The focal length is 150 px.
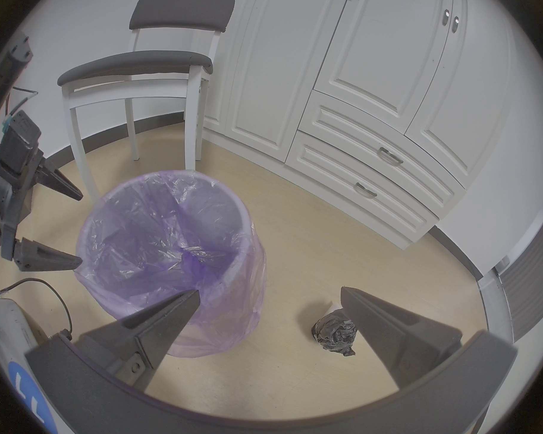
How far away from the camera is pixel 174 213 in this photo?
0.25 meters

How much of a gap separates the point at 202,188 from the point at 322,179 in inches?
23.79

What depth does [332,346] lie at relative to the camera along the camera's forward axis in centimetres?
22.7

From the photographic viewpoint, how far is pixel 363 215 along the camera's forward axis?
704 mm

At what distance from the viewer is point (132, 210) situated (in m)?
0.20

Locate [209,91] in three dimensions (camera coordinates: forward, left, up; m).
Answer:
(0.678, 0.349, 0.708)

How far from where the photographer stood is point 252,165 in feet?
2.68

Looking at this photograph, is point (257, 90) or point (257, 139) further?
point (257, 139)

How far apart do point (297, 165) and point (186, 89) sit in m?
0.57

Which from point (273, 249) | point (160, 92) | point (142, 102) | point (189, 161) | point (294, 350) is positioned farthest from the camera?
point (142, 102)

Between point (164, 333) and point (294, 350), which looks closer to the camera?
point (164, 333)

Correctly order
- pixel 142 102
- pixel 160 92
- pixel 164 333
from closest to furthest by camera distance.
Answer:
pixel 164 333 < pixel 160 92 < pixel 142 102

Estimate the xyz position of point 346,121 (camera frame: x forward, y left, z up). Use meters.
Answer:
(0.509, -0.297, 0.372)

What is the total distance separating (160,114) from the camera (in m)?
0.84

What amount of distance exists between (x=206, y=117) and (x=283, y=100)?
50.4 cm

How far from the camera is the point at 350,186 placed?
65.4 cm

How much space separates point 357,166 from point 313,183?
228 mm

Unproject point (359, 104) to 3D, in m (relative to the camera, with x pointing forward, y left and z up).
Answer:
(0.451, -0.334, 0.419)

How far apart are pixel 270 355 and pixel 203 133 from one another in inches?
44.60

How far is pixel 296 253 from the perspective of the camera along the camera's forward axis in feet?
1.62

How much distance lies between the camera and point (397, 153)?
47.5 cm

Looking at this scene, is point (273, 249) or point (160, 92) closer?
point (160, 92)

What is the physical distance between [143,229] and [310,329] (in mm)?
433
